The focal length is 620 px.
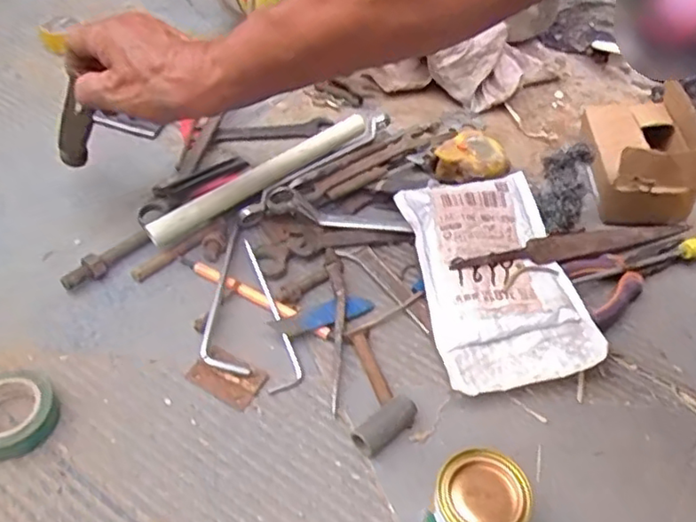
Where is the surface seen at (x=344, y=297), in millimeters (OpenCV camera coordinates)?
(-3, 29, 487)

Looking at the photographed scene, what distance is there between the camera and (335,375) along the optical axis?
45.7 centimetres

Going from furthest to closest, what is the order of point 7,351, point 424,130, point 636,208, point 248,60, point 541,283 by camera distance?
1. point 424,130
2. point 636,208
3. point 541,283
4. point 7,351
5. point 248,60

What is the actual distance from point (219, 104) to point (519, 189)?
10.43 inches

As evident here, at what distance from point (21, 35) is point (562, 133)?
2.020ft

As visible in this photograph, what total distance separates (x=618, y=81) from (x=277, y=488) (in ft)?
2.08

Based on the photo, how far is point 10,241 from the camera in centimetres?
52.0

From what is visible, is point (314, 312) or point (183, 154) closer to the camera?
point (314, 312)

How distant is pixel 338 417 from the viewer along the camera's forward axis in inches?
17.17

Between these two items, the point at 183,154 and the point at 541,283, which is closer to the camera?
the point at 541,283

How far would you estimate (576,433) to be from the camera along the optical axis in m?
0.44

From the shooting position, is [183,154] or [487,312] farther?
[183,154]

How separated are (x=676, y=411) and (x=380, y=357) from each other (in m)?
0.22

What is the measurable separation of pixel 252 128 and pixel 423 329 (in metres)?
0.28

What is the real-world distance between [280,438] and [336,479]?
4.8 cm

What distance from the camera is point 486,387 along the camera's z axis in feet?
1.46

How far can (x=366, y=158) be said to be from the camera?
1.965ft

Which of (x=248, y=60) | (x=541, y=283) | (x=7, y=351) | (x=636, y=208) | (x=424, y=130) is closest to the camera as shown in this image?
(x=248, y=60)

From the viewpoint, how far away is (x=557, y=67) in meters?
0.76

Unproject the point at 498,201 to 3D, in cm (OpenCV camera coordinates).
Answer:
(12.7, -5.0, 52.0)

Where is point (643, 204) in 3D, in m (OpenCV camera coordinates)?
(0.276, -0.053, 0.571)

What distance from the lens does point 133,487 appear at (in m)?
0.40

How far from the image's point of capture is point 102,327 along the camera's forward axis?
0.47m
